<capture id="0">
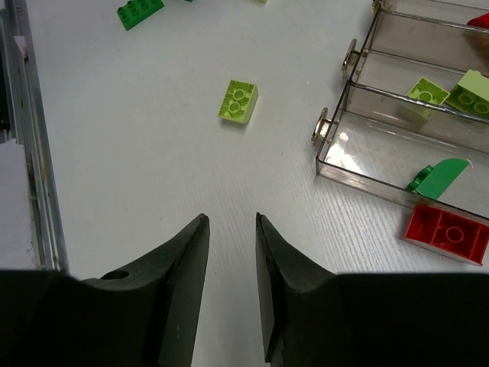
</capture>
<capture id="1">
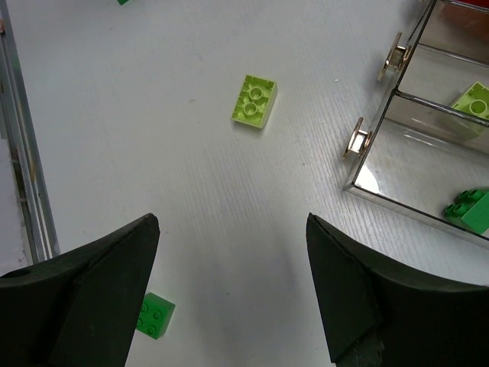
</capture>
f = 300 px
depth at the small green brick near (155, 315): 0.297 meters
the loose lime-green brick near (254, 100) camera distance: 0.292 meters
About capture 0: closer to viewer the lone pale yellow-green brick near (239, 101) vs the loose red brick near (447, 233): the loose red brick
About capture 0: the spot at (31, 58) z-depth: 0.457 meters
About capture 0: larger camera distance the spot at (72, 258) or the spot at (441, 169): the spot at (72, 258)
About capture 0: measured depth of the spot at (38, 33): 0.465 meters
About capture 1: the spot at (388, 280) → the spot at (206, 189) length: 0.257 meters
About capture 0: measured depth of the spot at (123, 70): 0.411 meters
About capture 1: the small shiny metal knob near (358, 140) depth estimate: 0.254 meters
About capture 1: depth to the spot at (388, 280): 0.071 meters
